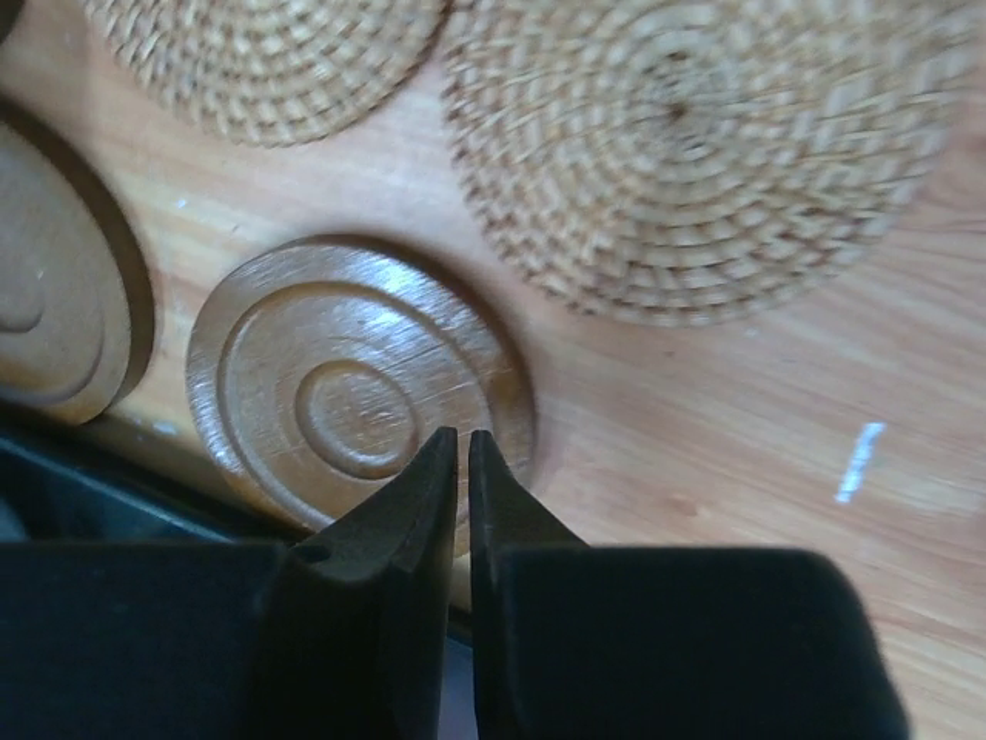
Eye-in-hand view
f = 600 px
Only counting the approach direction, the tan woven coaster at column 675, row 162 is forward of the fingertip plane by 1.6 inches.
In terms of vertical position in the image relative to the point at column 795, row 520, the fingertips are further up.
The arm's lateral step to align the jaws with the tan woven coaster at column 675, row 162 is 1.9 inches to the right.
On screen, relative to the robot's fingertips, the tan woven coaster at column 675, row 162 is higher.
